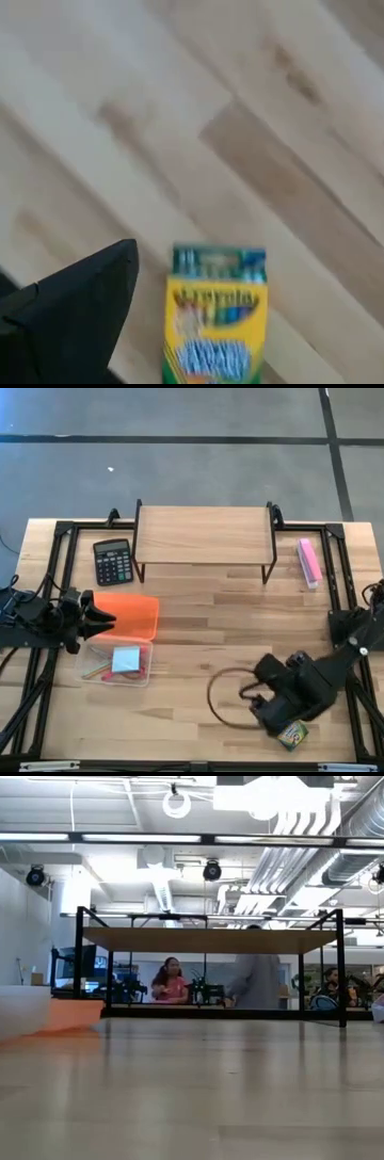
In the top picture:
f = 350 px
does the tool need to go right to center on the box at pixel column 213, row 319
No
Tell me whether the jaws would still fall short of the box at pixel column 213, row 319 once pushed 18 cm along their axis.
No
